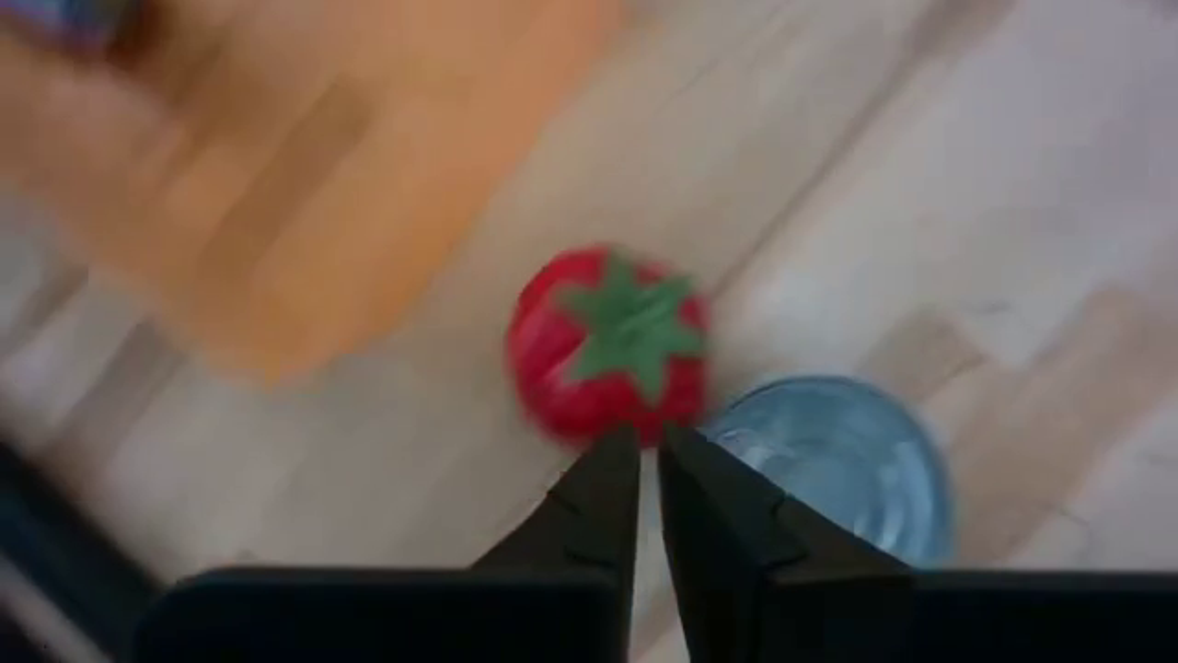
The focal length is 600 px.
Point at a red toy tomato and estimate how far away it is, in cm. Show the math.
Location: (608, 328)
Opposite edges: (507, 347), (704, 347)
Size in the image = 704 - 507 = 197 px
Actual size ≈ 5.6 cm
Depth = focal length * actual size / size in the image = 600 * 5.6 / 197 = 17.1 cm
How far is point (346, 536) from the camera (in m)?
0.234
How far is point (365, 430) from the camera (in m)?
0.233
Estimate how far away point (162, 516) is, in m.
0.240
